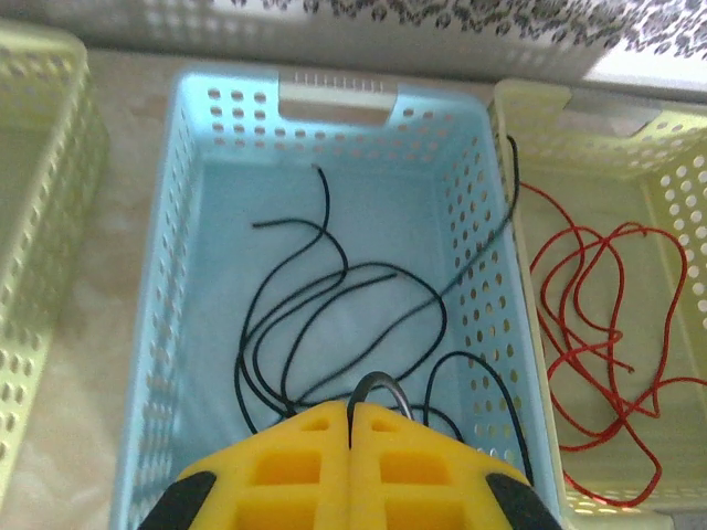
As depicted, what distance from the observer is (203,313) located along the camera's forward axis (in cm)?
29.6

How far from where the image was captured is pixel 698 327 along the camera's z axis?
354mm

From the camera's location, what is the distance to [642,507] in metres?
0.261

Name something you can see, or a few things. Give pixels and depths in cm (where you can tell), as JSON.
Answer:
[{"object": "black cables", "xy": [328, 203]}, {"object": "blue basket", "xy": [189, 277], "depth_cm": 29.8}]

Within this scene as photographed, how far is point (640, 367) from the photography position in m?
0.345

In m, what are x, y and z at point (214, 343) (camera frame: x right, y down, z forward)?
(-0.088, 0.050, 0.291)

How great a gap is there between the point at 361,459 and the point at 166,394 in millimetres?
214

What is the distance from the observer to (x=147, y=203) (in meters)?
0.319

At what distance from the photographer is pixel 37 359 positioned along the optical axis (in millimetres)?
256

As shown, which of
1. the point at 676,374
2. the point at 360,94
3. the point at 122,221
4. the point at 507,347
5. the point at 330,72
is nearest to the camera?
the point at 507,347

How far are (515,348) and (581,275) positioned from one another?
144 mm

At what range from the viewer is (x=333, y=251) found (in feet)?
1.085

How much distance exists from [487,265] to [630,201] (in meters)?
0.221

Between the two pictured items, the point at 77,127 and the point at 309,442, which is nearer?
the point at 309,442

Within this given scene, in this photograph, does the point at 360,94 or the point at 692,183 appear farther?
the point at 692,183

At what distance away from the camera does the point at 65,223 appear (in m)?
0.269

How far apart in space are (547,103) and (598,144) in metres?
0.078

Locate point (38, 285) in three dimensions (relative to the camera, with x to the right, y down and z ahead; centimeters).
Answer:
(-17.5, 0.9, 24.4)
